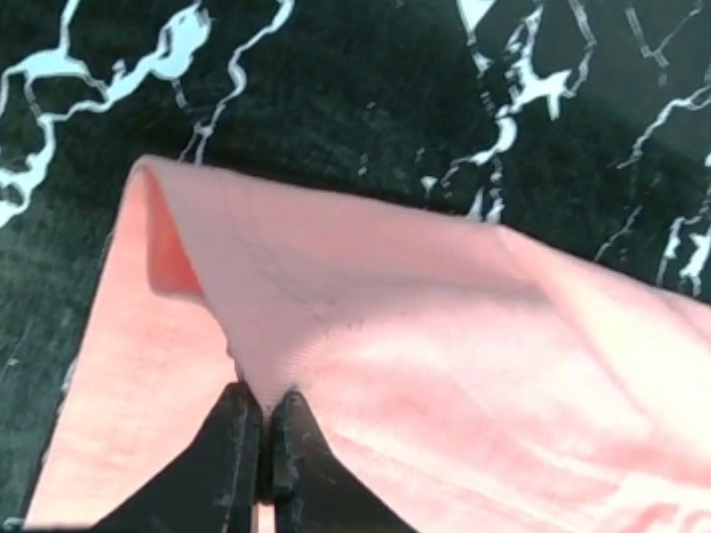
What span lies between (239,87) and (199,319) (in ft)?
0.222

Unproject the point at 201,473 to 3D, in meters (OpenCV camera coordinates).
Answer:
(-0.020, 0.026, 0.097)

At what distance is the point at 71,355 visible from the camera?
0.218m

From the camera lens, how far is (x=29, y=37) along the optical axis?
19.6 cm

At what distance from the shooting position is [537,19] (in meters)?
0.245

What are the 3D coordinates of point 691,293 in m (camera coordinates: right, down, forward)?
(0.119, 0.010, 0.290)

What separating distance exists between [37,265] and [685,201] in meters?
0.214

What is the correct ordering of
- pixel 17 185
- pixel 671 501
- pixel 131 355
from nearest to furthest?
pixel 17 185 → pixel 131 355 → pixel 671 501

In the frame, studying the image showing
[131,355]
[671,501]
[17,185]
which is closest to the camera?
[17,185]

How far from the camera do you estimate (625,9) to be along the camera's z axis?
0.254m

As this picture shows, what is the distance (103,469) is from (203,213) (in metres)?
0.087

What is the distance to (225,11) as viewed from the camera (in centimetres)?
21.2

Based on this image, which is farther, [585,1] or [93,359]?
[585,1]

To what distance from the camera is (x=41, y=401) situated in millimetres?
218

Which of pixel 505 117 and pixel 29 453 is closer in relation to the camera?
pixel 29 453

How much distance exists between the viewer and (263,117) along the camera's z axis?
0.222 meters

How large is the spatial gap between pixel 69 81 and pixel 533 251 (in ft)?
0.493

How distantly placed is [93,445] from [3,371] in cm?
3.5

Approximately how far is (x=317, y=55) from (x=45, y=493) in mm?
151

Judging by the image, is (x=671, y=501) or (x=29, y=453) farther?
(x=671, y=501)

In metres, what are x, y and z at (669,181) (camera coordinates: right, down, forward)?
(0.105, -0.028, 0.275)

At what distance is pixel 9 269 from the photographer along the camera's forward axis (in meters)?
0.207

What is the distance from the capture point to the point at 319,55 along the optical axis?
8.81 inches
